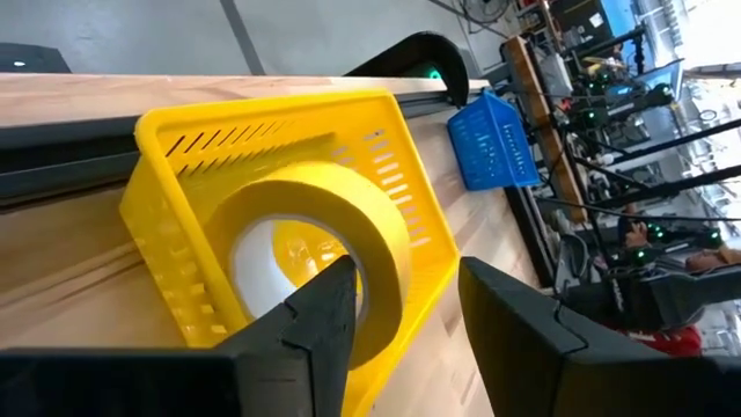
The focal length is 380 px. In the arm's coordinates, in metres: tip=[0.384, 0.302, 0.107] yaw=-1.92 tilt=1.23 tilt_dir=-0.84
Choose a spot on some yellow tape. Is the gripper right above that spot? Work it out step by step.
Yellow tape: at (318, 248)
Going straight down, the gripper lands at: (404, 278)
Error right in the image ≈ 0.037 m (measured in the arm's xy plane; from this camera angle, the point appears left of the landing spot)
Error up in the image ≈ 0.057 m
Image right, in the arm's axes = (cos(yaw), sin(yaw)) = (cos(-1.92), sin(-1.92)) = (-0.342, -0.940)
Image up, in the arm's axes = (-sin(yaw), cos(yaw)) = (0.940, -0.342)
Move = error right × image right + error up × image up = 0.037 × (-0.342, -0.940) + 0.057 × (0.940, -0.342) = (0.041, -0.054) m
Goal = tip + move = (0.384, 0.302) + (0.041, -0.054) = (0.425, 0.248) m
Length of the move = √(0.041² + (-0.054)²) = 0.068 m
Lined up (within 0.02 m)? 0.068 ≥ 0.02, so no
